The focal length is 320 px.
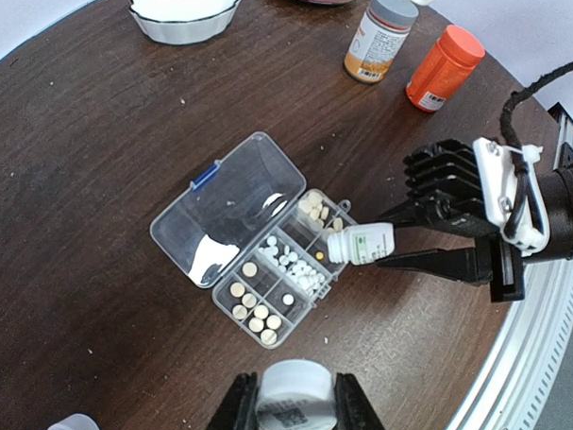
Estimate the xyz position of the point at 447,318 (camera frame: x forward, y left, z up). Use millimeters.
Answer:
(269, -156, -99)

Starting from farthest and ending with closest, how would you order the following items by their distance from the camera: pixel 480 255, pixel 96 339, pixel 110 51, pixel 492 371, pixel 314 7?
pixel 314 7
pixel 110 51
pixel 492 371
pixel 96 339
pixel 480 255

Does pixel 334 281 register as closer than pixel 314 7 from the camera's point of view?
Yes

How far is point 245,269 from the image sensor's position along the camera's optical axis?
9.86 inches

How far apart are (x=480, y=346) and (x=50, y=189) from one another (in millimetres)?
453

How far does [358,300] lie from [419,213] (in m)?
0.16

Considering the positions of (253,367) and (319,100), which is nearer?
(253,367)

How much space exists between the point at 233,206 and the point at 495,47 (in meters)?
0.61

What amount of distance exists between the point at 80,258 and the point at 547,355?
1.689ft

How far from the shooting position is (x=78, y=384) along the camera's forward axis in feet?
0.64

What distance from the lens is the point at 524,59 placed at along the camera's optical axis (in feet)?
1.49

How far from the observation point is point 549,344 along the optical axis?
275 millimetres

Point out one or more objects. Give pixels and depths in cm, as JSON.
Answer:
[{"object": "white round cap", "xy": [296, 395], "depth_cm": 7.4}, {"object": "grey-capped bottle", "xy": [380, 36], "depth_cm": 29.0}, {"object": "orange bottle", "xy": [445, 67], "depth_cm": 29.3}]

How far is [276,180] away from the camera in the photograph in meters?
0.27

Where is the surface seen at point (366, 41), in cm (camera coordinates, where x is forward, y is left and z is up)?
(30.6, -8.7, 19.1)

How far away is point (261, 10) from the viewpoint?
1.256 feet

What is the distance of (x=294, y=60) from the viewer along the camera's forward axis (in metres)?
0.35

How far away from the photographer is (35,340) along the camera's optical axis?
0.20 m
